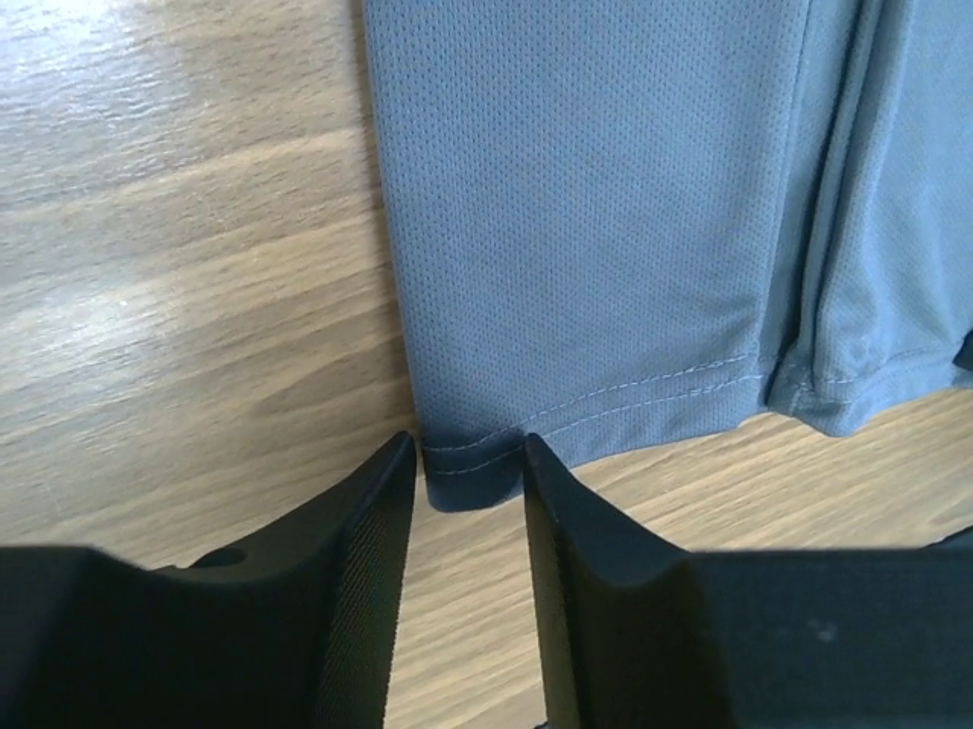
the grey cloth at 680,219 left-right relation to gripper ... right
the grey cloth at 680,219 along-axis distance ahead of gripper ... 4.0 cm
